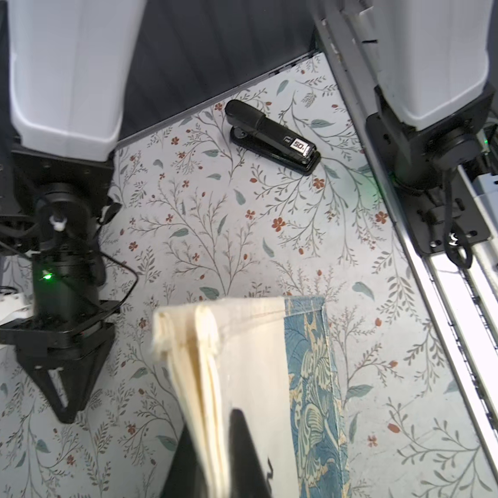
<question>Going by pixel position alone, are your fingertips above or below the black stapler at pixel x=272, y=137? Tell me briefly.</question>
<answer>In the picture, the fingertips are below the black stapler at pixel x=272, y=137.</answer>
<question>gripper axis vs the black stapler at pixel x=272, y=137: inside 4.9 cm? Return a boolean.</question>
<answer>false</answer>
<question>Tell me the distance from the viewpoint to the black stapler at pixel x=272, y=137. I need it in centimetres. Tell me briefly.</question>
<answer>About 41.4 cm from the camera.</answer>
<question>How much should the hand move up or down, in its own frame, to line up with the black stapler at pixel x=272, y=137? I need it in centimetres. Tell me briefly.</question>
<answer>The gripper should go 4.5 cm up.</answer>
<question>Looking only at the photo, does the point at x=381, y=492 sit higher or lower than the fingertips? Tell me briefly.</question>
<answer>In the photo, the point at x=381, y=492 appears lower than the fingertips.</answer>
